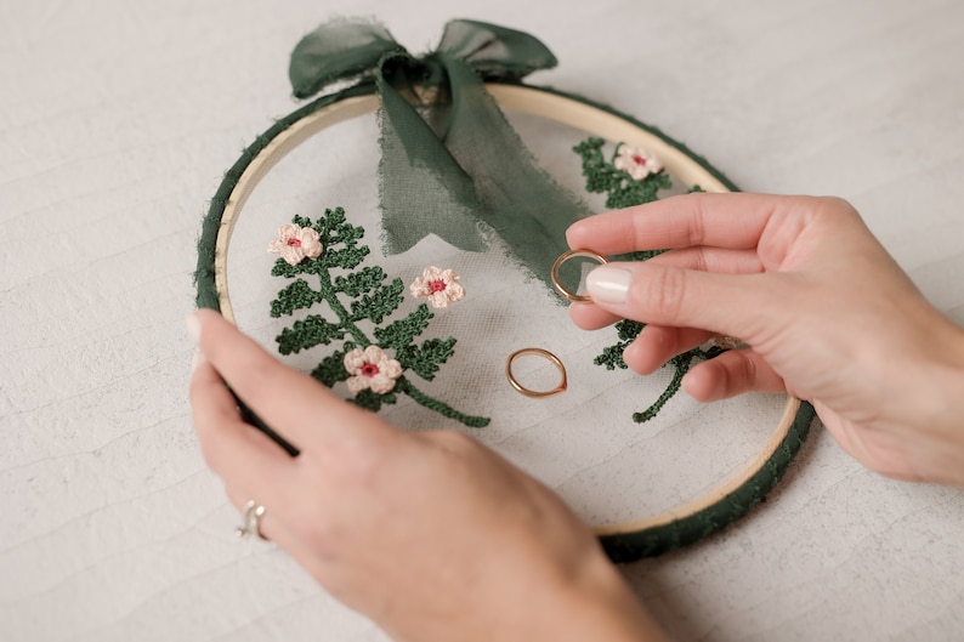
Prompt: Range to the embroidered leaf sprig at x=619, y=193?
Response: The camera depth at the embroidered leaf sprig at x=619, y=193 is 45.4 cm.

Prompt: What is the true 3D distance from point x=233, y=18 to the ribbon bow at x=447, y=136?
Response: The Euclidean distance from point x=233, y=18 to the ribbon bow at x=447, y=136 measures 12.9 cm.

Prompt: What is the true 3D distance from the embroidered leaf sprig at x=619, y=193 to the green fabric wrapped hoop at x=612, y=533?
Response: The 3D distance between the embroidered leaf sprig at x=619, y=193 and the green fabric wrapped hoop at x=612, y=533 comes to 14.0 cm.

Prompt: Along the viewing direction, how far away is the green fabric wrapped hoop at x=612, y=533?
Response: The estimated depth of the green fabric wrapped hoop at x=612, y=533 from the camera is 36.9 cm.

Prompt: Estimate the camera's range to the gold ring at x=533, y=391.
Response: The estimated depth of the gold ring at x=533, y=391 from the camera is 40.8 cm.

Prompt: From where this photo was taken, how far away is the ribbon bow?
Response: The depth of the ribbon bow is 44.3 cm.

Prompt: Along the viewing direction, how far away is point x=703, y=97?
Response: Along the camera's viewing axis, point x=703, y=97 is 51.2 cm out.

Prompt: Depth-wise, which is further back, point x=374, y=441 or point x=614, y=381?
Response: From the camera's viewpoint, the farther of point x=374, y=441 and point x=614, y=381 is point x=614, y=381.

